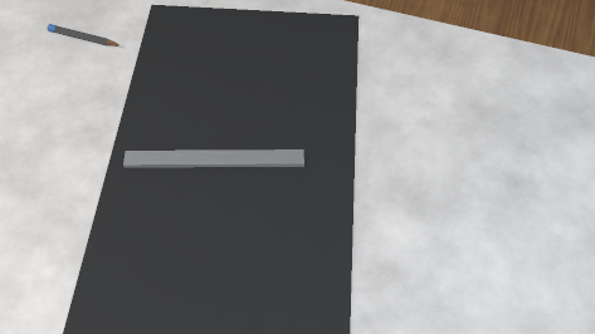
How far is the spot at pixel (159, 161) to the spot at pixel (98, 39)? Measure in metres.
0.208

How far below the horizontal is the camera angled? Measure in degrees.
54

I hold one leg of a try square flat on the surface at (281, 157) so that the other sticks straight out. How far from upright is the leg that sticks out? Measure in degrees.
2

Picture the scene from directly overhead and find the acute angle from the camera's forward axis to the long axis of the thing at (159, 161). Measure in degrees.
86

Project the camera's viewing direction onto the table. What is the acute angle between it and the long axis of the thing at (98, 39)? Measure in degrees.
75

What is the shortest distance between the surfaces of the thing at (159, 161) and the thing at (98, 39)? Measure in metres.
0.165

